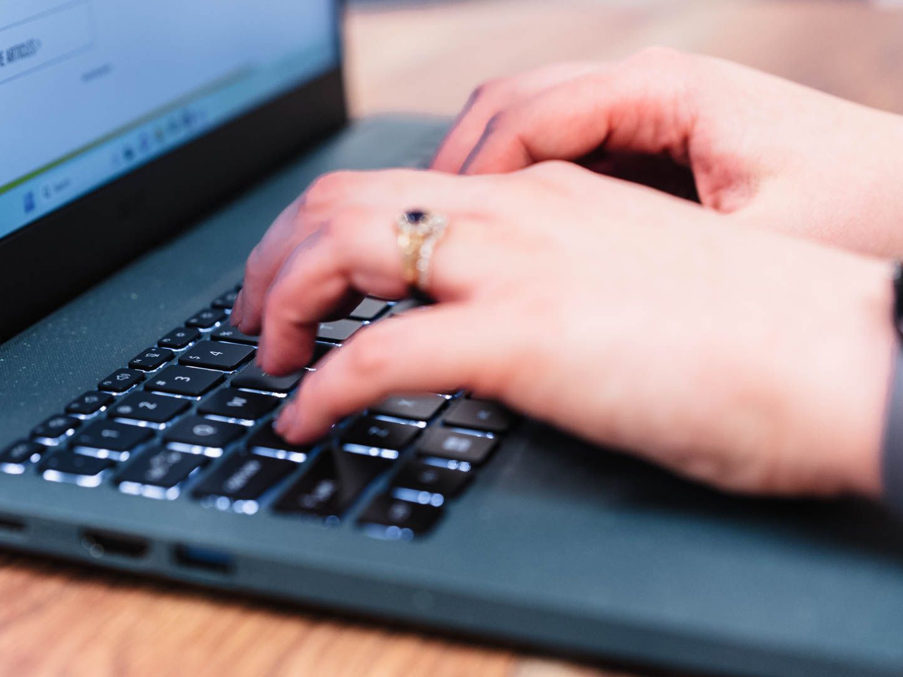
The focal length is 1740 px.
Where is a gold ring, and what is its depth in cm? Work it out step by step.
Pixel: (418, 244)
Edge pixels: (414, 287), (422, 210)
Size in pixels = sqrt((422 - 414)^2 + (287 - 210)^2) = 77 px
Actual size: about 2.0 cm
Distance = focal length * actual size / size in pixels = 1740 * 2.0 / 77 = 45.2 cm
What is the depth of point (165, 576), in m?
0.42
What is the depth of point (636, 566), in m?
0.40
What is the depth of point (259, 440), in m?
0.45
